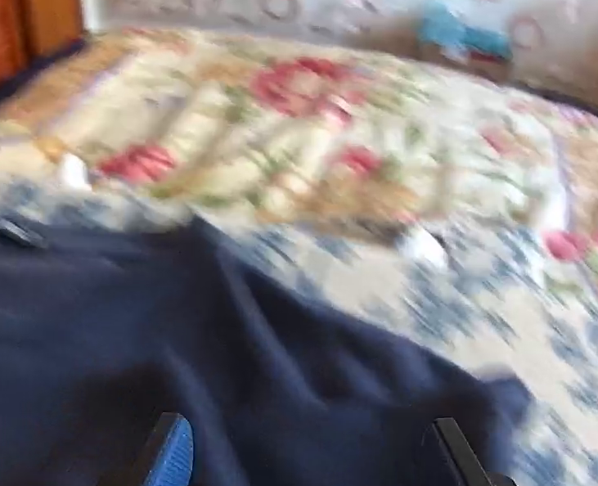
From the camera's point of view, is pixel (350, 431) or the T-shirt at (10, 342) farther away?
For the T-shirt at (10, 342) versus pixel (350, 431), the deeper object is the T-shirt at (10, 342).
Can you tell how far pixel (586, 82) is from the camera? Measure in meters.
Pixel (586, 82) appears at a camera distance of 1.602m.
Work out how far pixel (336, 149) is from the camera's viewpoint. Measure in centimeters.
From the lens, pixel (336, 149) is about 83.7cm away.
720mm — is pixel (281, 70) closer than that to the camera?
No.
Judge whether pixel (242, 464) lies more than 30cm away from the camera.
No.
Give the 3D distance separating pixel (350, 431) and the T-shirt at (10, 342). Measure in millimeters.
The actual distance between pixel (350, 431) and the T-shirt at (10, 342) is close to 145mm.
